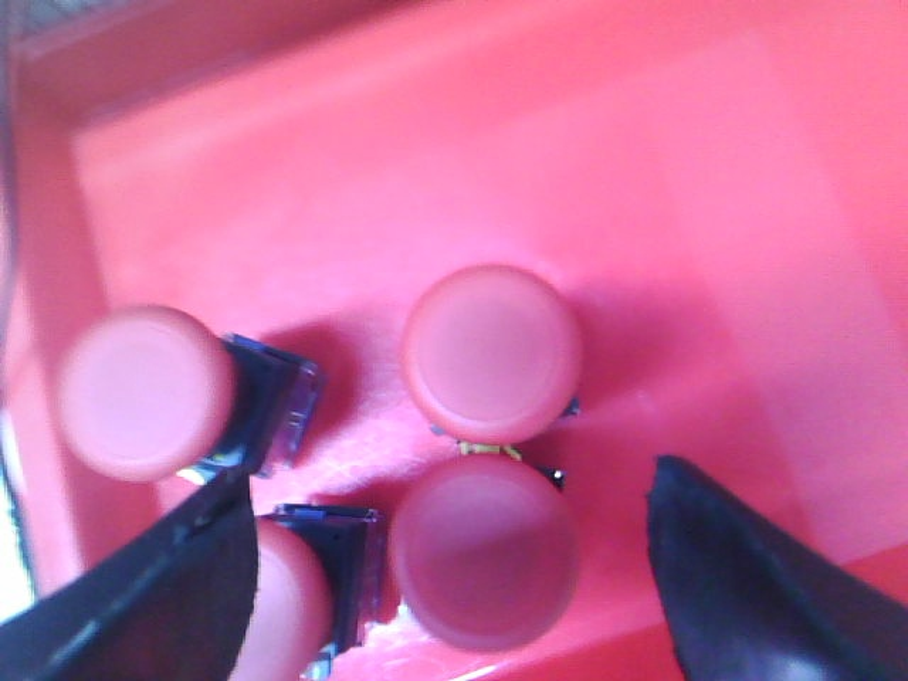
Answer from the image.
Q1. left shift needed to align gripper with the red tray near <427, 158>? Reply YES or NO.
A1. YES.

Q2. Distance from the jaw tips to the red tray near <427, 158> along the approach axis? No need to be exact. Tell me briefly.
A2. Looks like 14 centimeters.

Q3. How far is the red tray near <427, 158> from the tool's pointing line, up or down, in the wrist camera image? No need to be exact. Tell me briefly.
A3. That's 4 centimeters up, gripper frame.

